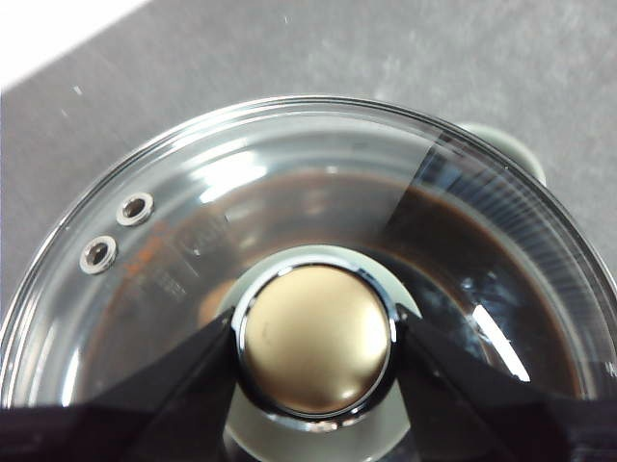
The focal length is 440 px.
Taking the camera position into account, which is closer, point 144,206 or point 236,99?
point 144,206

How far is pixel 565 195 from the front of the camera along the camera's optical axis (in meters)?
0.350

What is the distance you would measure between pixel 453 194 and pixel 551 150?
234 millimetres

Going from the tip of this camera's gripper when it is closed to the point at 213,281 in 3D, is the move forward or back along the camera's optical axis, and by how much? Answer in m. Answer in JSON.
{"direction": "forward", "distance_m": 0.061}

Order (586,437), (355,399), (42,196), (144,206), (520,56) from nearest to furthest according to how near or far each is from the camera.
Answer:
(586,437)
(355,399)
(144,206)
(42,196)
(520,56)

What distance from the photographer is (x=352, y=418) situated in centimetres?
10.4

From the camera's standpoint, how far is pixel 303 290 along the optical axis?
0.362 ft

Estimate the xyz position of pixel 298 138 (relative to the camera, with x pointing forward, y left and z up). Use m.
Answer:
(0.202, 0.008, 0.043)

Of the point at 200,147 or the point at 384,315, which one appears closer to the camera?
the point at 384,315

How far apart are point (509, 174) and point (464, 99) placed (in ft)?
0.788

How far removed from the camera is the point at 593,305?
0.169 metres

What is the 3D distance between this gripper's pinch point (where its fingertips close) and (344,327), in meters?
0.027

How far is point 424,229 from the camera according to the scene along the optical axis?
193 millimetres

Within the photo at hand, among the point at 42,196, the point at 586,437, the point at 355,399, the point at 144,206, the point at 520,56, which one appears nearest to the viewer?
the point at 586,437

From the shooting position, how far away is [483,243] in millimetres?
184

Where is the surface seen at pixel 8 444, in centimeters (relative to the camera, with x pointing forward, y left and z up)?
(5.1, 3.6, -2.5)

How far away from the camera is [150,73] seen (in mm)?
427

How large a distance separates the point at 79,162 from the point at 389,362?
0.368 m

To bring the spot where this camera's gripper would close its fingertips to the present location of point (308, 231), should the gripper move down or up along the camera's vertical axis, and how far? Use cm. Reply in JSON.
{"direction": "up", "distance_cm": 2.7}

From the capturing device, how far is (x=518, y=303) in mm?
178

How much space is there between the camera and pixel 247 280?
127mm

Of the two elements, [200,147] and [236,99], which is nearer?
[200,147]

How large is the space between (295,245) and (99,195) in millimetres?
88

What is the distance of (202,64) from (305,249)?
1.205 feet

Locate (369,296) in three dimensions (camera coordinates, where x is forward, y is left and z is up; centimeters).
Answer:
(11.0, -1.4, -1.7)

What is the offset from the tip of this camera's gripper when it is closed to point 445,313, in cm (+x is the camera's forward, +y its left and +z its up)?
(5.3, -5.5, -0.8)

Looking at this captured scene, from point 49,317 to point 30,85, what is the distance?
14.06 inches
